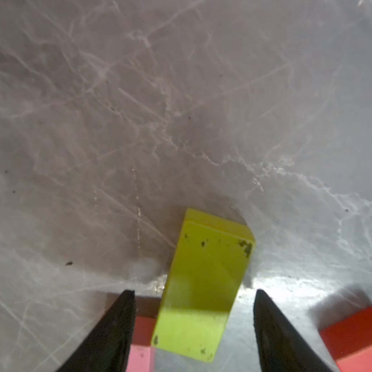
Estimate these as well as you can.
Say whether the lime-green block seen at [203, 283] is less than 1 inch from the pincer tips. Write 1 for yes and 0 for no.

1

